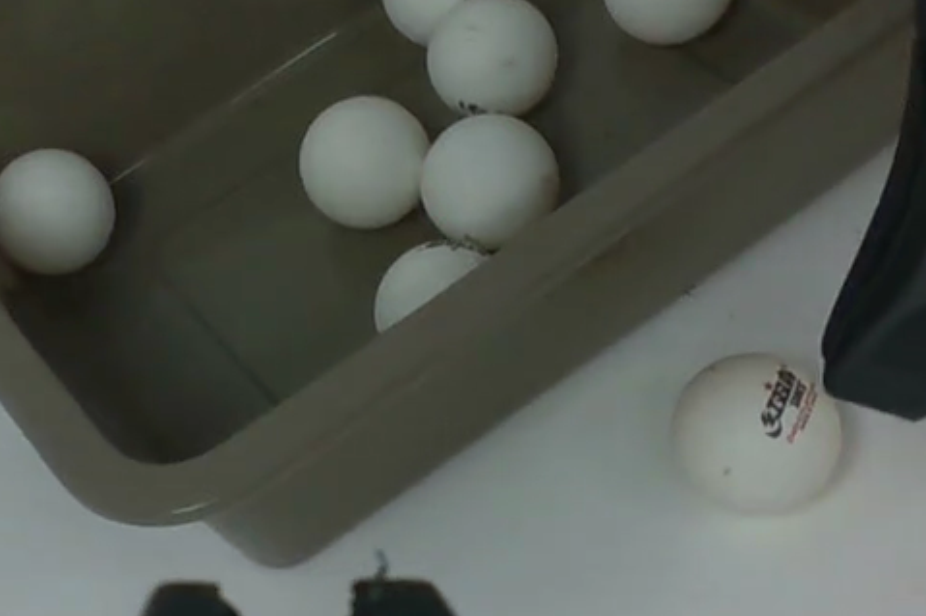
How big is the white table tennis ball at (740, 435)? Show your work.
Real size ≈ 3.9 cm
Opposite edges: (673, 435), (841, 435)
Size in pixels = 841 - 673 = 168 px
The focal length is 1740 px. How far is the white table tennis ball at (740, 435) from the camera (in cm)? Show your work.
Depth = focal length · real size / size in pixels = 1740 · 3.9 / 168 = 40.4 cm
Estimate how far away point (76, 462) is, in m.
0.399
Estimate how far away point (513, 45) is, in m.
0.528
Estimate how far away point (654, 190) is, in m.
0.403
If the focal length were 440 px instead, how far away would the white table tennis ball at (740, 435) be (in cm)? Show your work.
Depth = focal length · real size / size in pixels = 440 · 3.9 / 168 = 10.2 cm
